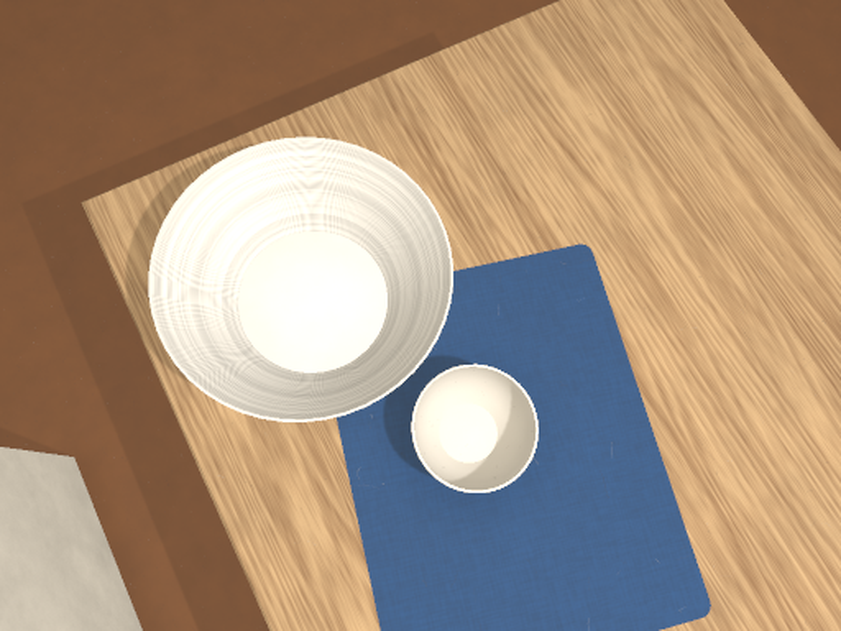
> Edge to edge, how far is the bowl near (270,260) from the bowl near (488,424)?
23 mm.
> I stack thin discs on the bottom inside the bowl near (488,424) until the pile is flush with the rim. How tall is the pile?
37 mm.
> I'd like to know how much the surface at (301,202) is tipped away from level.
56 deg.
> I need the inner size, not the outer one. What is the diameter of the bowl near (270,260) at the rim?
192 mm.
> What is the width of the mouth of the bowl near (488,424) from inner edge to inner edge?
81 mm.
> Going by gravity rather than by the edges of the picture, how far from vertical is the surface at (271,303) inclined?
90 deg.
